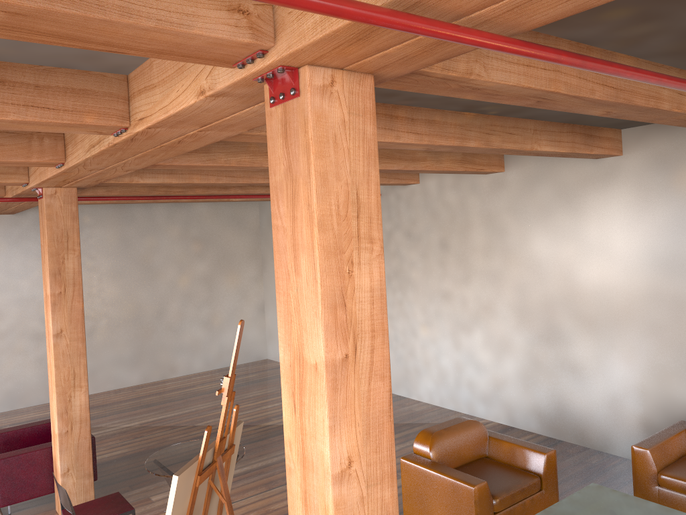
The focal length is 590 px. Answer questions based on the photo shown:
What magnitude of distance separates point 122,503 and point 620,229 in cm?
517

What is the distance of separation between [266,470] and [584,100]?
508 centimetres

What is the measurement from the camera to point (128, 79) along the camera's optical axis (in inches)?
120

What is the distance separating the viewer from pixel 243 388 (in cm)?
987

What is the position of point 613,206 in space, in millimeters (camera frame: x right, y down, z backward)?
(2803, -246, -6140)

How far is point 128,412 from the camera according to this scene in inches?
348

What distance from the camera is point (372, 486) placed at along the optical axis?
2.06 metres

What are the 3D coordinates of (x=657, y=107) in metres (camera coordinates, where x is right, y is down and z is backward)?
(1.81, -0.70, -3.42)

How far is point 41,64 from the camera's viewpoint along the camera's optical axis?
280 cm

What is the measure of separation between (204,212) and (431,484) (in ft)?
25.6

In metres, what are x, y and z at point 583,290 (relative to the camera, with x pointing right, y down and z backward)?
(2.62, 0.65, -6.45)

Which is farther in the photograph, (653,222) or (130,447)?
(130,447)

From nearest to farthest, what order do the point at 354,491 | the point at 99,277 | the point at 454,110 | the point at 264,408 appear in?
the point at 354,491 < the point at 454,110 < the point at 264,408 < the point at 99,277

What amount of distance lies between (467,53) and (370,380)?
4.48 ft

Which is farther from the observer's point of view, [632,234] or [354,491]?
[632,234]

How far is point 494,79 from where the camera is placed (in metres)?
2.54

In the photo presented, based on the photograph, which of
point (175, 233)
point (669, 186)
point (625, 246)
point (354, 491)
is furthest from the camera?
point (175, 233)

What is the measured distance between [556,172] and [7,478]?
635 cm

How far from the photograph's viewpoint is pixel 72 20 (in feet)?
5.16

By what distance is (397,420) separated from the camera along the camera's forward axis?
7773 mm

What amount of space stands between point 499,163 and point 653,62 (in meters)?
3.75

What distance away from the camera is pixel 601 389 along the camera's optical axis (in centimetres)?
634

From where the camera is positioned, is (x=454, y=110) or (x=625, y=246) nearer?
(x=454, y=110)
